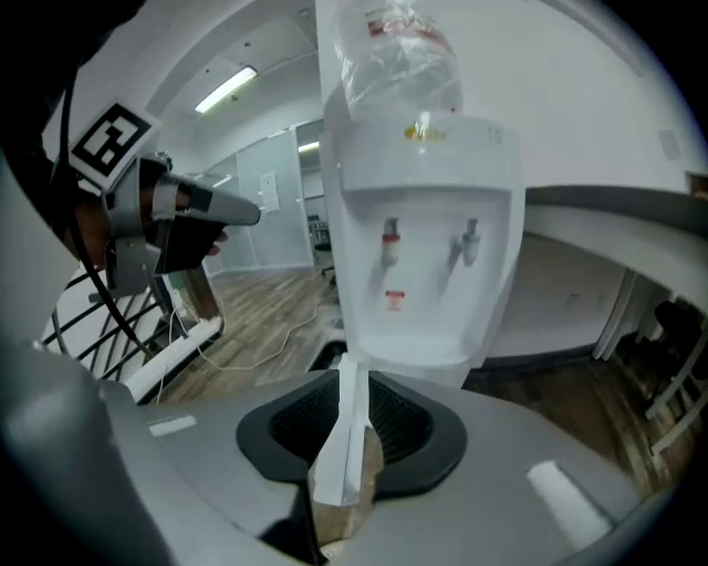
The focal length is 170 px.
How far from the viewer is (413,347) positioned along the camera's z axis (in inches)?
11.93

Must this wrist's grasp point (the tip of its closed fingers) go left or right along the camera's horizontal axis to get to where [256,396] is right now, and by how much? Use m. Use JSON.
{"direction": "left", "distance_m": 0.039}

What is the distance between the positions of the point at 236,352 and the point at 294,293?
944mm

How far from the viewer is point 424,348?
297mm

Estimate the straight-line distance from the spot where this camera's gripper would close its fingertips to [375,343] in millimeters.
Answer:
234

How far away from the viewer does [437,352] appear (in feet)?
0.933

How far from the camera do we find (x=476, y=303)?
258 mm

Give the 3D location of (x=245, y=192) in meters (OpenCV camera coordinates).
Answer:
(-1.971, -1.690, 2.515)

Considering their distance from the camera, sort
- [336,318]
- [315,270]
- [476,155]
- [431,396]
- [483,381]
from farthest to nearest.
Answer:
1. [315,270]
2. [336,318]
3. [483,381]
4. [476,155]
5. [431,396]

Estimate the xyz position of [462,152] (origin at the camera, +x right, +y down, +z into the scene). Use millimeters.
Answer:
(138, -168, 154)

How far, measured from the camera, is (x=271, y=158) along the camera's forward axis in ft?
7.150

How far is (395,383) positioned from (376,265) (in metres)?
0.209

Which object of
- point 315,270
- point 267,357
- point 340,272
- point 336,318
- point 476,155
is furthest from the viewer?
point 315,270

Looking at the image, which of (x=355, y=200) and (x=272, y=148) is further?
(x=272, y=148)

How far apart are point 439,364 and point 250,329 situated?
54.59 inches

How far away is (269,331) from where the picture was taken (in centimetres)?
119.5

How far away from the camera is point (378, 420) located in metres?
0.088

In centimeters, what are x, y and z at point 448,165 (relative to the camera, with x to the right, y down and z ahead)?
(11.9, -15.1, 16.7)

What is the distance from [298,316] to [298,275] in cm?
115.9

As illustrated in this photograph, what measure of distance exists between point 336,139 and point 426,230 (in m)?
0.181

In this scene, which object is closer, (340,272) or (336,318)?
(340,272)

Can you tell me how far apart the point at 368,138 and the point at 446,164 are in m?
0.103

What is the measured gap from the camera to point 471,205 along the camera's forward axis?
7.24 inches

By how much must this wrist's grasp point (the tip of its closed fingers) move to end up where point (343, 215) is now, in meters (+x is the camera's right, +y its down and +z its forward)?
(-0.007, -0.154, 0.123)

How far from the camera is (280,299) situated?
1712 mm

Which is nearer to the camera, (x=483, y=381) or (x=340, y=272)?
(x=340, y=272)

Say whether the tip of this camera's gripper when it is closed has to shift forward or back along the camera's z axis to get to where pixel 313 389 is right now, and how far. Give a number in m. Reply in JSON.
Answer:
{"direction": "back", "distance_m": 0.028}
